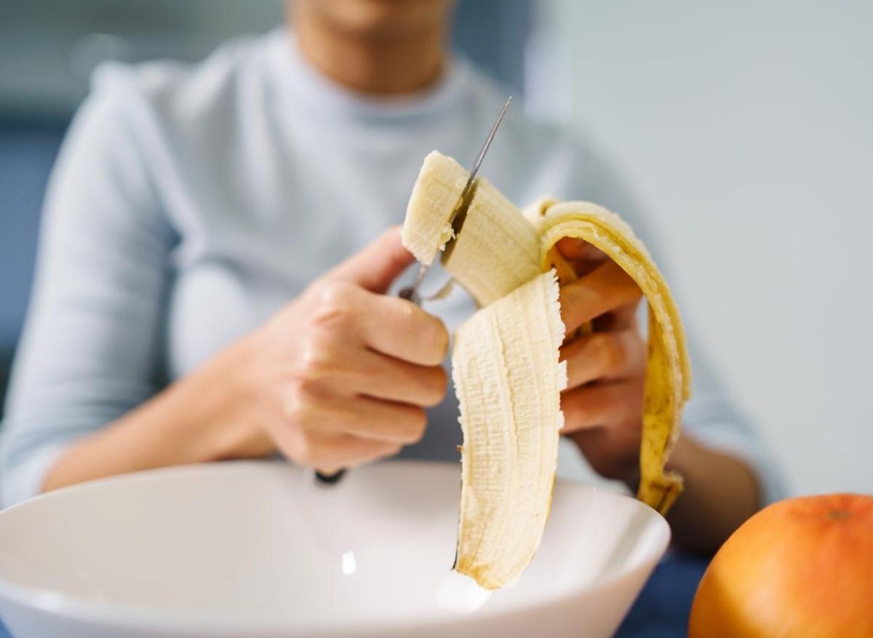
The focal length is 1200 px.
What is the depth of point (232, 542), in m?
0.526
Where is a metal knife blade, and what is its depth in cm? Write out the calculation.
Position in the image: (423, 268)
Edges: (409, 300), (511, 95)
Apparent span = √((511 - 409)² + (300 - 95)²) = 229 px
Real span ≈ 9.9 cm
Distance from the camera = focal length · real span / apparent span = 1200 · 9.9 / 229 = 51.9 cm
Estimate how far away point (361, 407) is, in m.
0.522
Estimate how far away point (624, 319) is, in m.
0.516
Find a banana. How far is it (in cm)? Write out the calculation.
Position in the image: (529, 357)
Edges: (484, 179), (522, 570)
Apparent span = √((522 - 484)² + (570 - 179)²) = 393 px
Real span ≈ 14.8 cm
Distance from the camera = focal length · real span / apparent span = 1200 · 14.8 / 393 = 45.2 cm
